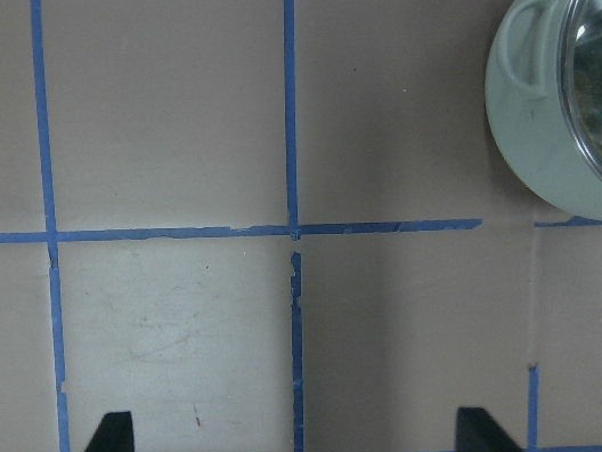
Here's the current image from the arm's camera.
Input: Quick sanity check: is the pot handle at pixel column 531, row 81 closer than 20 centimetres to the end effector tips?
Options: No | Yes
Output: No
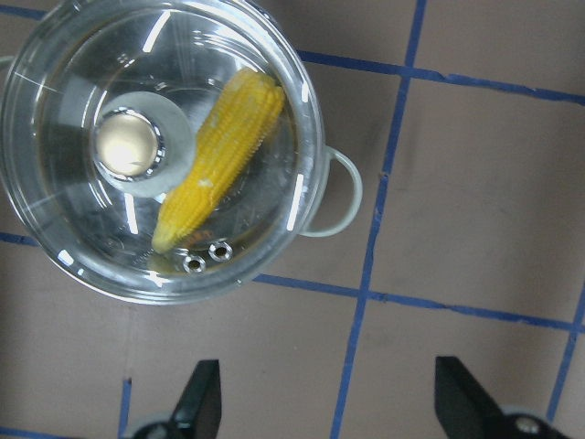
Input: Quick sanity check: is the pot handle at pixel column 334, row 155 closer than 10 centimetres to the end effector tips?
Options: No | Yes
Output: No
